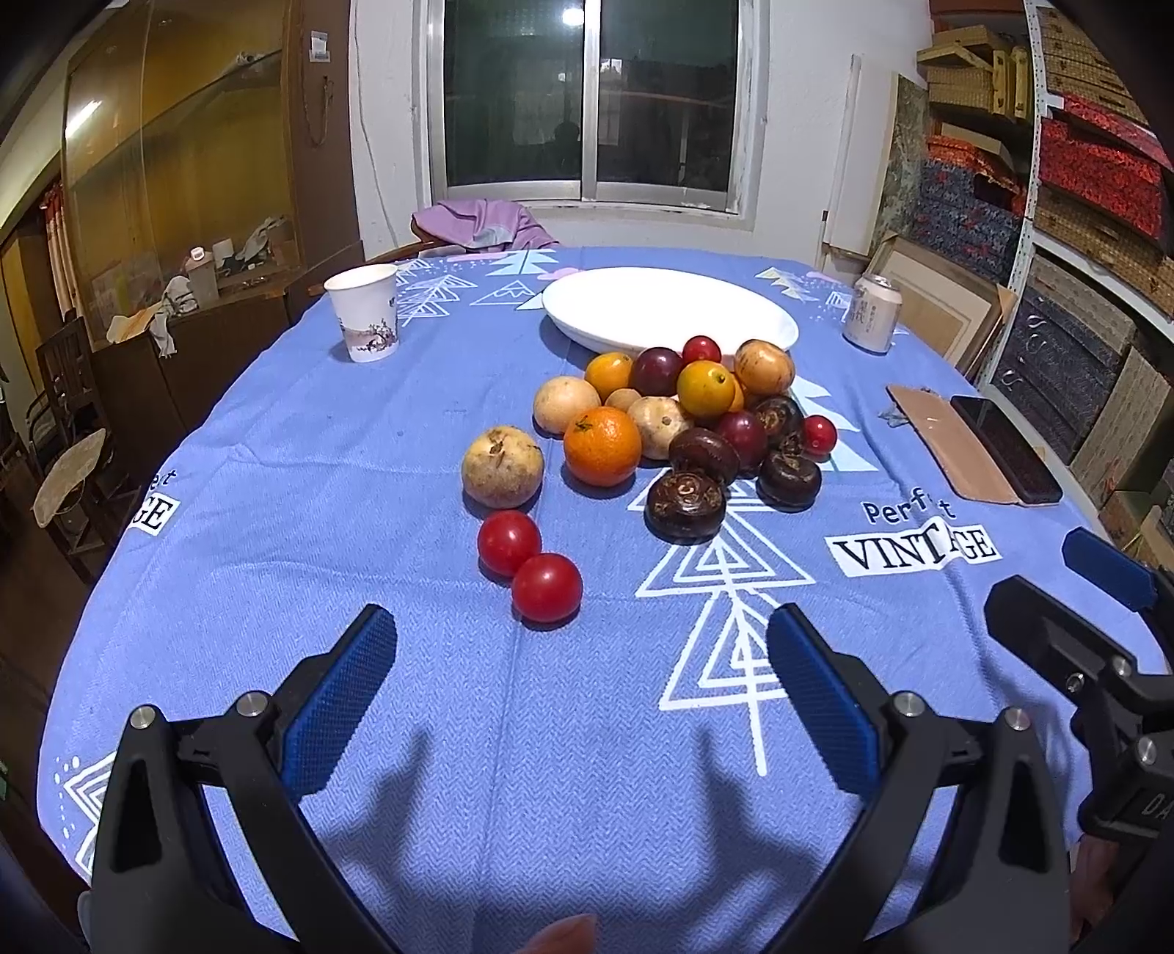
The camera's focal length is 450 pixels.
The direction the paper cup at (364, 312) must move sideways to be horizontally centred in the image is right.
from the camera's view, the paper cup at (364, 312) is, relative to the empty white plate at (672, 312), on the left.
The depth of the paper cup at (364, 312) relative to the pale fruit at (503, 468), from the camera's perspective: farther.
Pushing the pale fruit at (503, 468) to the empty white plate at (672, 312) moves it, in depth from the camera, farther
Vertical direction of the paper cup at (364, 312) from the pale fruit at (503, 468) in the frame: up
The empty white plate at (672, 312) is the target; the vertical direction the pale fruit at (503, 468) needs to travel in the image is up.
